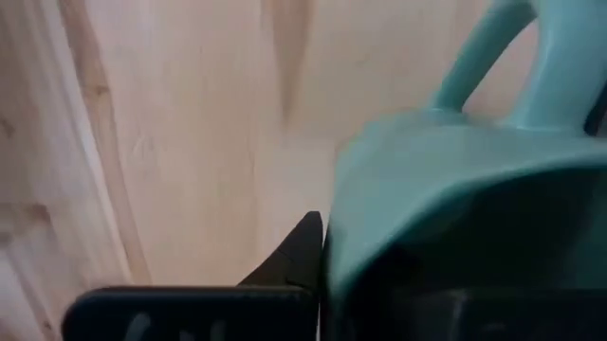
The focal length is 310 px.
At what distance from the camera does the point at 246,113 appear in inches? Digits only.
Answer: 5.7
what is distance of the point at 188,253 to the camera
(in inches) Digits only.
Answer: 7.3
When you look at this picture and think about how far things are from the camera, which would you say is nearer, the point at 195,76 or the point at 54,156?
Answer: point at 195,76
Quick one: depth of the point at 94,274 in inches? Digits only.
Answer: 7.9
What's the camera depth reading for the point at 51,281 in inches? Digits only.
Answer: 8.2
Compute the depth of the point at 17,289 in camera coordinates. (in inches) Digits only.
Answer: 8.5
In three-dimensional space, how far apart are the point at 17,289 and the point at 188,253 in inches? Digits only.
Answer: 5.5
